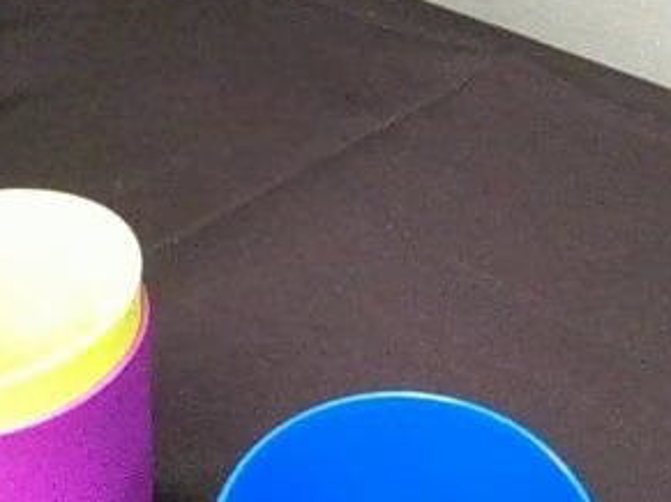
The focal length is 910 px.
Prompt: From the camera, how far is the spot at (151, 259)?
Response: 34.0 cm

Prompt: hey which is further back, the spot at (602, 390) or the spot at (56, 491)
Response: The spot at (602, 390)

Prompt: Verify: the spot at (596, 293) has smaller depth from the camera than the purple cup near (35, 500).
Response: No

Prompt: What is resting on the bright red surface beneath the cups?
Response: The surface beneath the cups is not bright red; it is a dark brownish-black.

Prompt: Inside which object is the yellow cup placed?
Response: Inside the purple cup.

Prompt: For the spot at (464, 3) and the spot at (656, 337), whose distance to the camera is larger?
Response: The spot at (464, 3)

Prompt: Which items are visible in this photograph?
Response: A yellow cup, a purple cup and a blue cup are visible on a dark cloth-like surface.

